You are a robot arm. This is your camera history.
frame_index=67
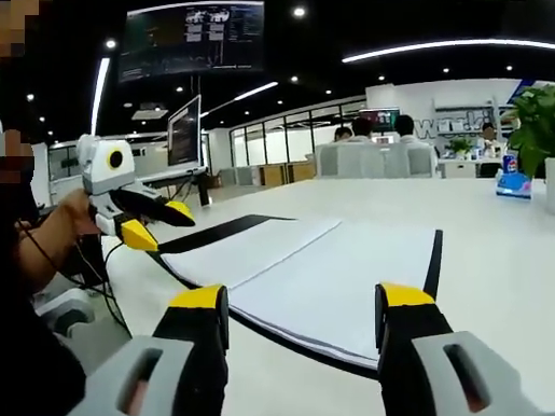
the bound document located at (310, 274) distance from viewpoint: 270 millimeters
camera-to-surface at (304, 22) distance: 2436 millimeters
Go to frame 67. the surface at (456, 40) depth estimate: 1897 millimeters
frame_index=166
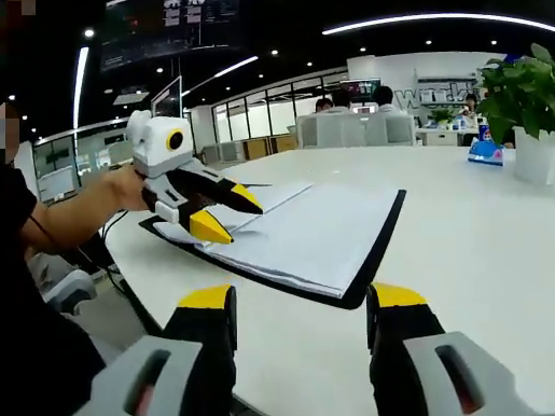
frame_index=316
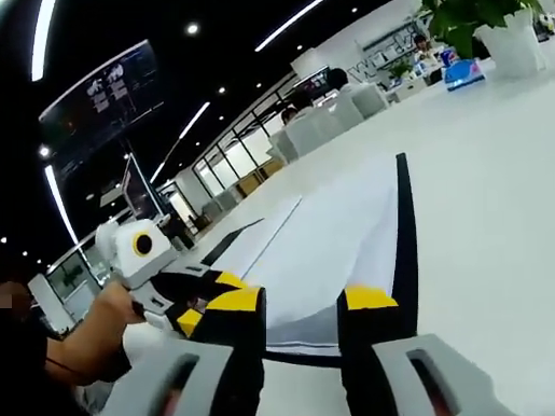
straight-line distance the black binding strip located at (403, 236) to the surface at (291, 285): 108 millimeters
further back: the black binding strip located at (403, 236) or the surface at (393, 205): the surface at (393, 205)
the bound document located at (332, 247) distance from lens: 216 millimeters
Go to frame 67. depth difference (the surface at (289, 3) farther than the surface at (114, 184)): 1787 millimeters
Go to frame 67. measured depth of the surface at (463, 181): 731 millimeters
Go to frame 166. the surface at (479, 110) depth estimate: 372 millimeters
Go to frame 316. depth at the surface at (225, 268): 373 millimeters
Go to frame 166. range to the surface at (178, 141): 256 millimeters
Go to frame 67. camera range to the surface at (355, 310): 187 millimeters
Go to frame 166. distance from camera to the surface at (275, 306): 181 millimeters
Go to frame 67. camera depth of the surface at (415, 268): 231 millimeters
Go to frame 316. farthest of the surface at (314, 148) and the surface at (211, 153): the surface at (211, 153)
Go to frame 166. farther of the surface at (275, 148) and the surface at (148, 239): the surface at (275, 148)
